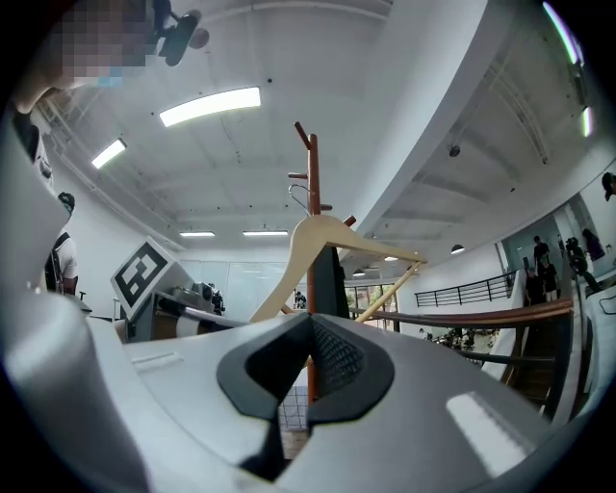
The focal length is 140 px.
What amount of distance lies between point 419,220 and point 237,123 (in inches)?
205.36

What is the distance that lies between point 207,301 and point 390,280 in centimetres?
717.1

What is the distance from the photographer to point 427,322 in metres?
0.76

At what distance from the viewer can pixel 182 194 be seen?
3.29 m

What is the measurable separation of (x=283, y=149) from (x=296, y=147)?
0.26 metres

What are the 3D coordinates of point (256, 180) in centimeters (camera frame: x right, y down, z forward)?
(-122.7, -146.8, 310.6)

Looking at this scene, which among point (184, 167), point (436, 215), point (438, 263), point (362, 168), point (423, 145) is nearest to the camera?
point (423, 145)

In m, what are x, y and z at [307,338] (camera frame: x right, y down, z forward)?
(-0.001, 0.066, 0.091)

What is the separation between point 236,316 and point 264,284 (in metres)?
1.36

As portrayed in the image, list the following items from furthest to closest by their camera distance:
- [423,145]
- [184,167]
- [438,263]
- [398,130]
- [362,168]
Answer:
[438,263]
[184,167]
[362,168]
[398,130]
[423,145]

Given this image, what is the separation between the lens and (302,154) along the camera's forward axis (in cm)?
252.3

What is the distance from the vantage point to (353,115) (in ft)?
5.82

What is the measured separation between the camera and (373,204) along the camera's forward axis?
1.53 metres

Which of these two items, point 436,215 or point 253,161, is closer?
point 253,161

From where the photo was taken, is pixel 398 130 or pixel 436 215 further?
pixel 436 215

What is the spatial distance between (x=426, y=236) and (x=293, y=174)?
247.93 inches

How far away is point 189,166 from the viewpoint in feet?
8.14

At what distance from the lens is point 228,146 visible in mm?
2249

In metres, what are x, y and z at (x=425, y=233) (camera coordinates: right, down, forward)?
(4.327, -0.385, 4.562)

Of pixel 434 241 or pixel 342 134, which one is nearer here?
pixel 342 134

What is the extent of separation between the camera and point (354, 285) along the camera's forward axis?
623.8cm

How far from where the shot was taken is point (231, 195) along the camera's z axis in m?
3.54

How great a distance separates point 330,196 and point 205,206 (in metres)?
3.75
